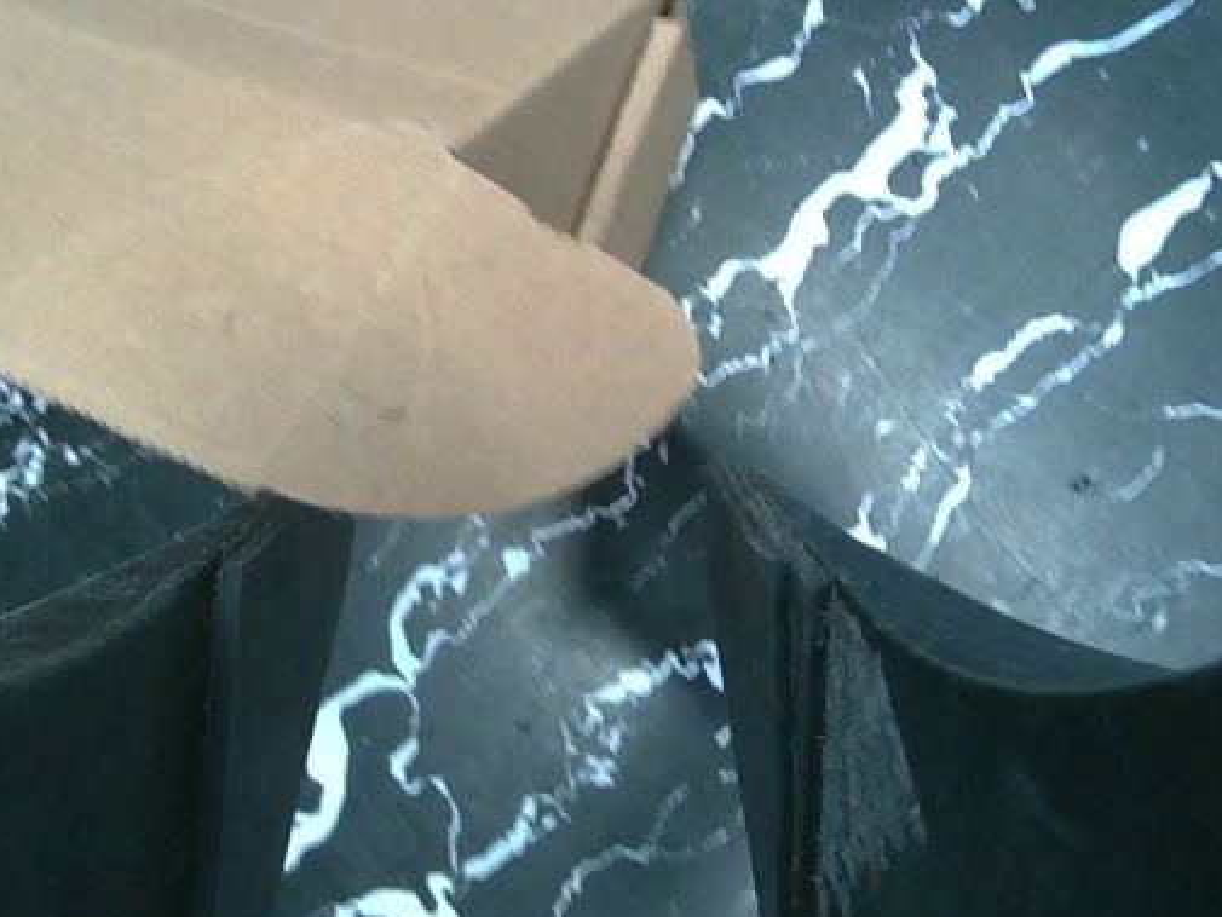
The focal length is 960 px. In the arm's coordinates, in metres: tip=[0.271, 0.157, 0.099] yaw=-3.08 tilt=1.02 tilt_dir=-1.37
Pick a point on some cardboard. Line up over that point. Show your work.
Cardboard: at (153, 114)
Spot straight below the gripper: (521, 483)
Gap right in the picture ≈ -0.038 m
Gap up in the picture ≈ 0.047 m
Picture right, in the arm's axes = (cos(yaw), sin(yaw)) = (cos(-3.08), sin(-3.08)) = (-0.998, -0.062)
Picture up, in the arm's axes = (-sin(yaw), cos(yaw)) = (0.062, -0.998)
Move = gap right · picture right + gap up · picture up = -0.038 · (-0.998, -0.062) + 0.047 · (0.062, -0.998) = (0.041, -0.045) m
Goal = tip + move = (0.271, 0.157) + (0.041, -0.045) = (0.312, 0.112) m
Length of the move = √(0.041² + (-0.045)²) = 0.061 m
Already lined up (within 0.02 m)? 0.061 ≥ 0.02, so no
